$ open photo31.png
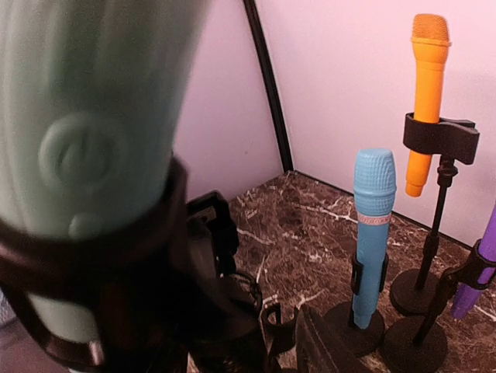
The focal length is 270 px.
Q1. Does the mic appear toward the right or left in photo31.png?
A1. right

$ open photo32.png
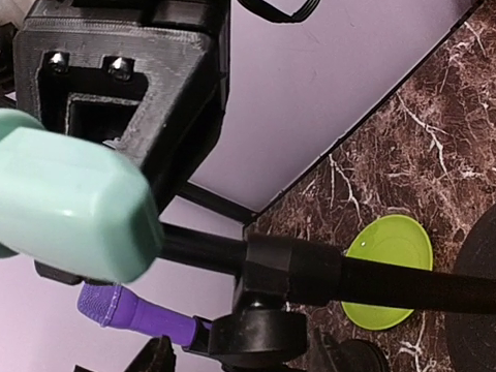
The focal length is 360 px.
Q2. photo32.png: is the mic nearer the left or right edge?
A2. left

